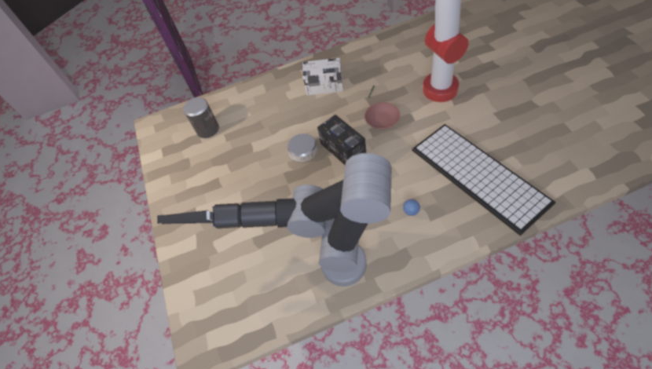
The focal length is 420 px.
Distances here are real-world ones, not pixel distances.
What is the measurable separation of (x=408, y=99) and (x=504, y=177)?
0.385 m

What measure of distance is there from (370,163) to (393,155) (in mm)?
492

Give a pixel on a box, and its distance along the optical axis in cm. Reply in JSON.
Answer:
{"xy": [341, 139], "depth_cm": 113.1}

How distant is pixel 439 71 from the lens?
3.914 ft

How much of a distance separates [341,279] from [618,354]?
3.949 feet

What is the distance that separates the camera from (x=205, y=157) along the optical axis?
49.64 inches

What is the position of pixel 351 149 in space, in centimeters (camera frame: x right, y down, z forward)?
(6.8, -9.3, 111.4)

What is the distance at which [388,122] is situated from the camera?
4.070ft

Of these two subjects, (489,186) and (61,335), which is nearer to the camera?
(489,186)

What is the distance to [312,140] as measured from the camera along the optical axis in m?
1.199

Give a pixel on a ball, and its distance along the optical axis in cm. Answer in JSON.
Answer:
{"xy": [411, 207], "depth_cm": 103.1}

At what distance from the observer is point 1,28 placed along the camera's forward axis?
2.187 metres

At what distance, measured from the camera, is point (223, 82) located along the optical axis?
2580mm

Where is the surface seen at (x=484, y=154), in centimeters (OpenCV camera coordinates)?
(42.2, -8.1, 111.8)

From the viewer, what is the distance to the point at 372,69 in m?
1.380

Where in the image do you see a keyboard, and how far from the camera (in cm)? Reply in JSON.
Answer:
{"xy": [484, 179], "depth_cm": 107.5}

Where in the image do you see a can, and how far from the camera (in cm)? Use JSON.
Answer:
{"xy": [302, 147], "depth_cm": 118.7}

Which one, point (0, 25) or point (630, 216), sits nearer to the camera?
point (630, 216)

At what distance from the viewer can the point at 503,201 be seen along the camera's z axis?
1037 mm

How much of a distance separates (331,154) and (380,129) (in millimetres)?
158

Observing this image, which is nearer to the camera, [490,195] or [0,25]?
[490,195]
